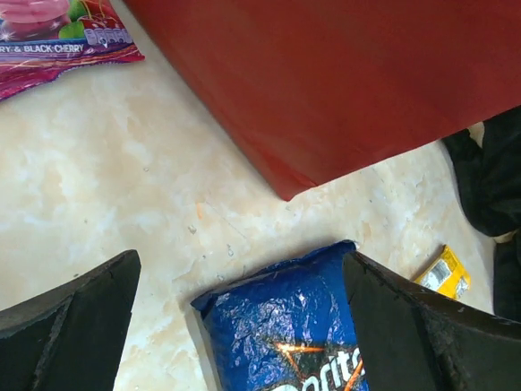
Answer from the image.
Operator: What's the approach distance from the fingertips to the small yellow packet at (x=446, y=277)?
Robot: Around 12.9 centimetres to go.
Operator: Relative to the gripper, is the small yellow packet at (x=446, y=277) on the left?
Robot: Nope
